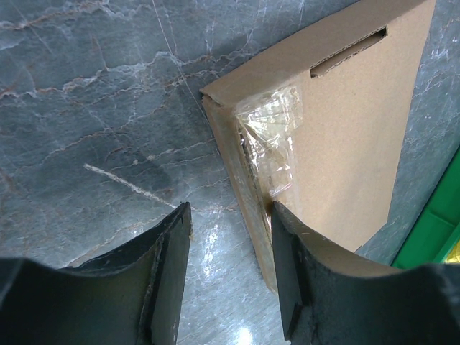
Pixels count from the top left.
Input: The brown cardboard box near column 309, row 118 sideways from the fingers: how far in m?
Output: Something like 0.04 metres right.
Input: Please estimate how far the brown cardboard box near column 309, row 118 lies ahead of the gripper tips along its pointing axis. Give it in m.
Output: Roughly 0.02 metres.
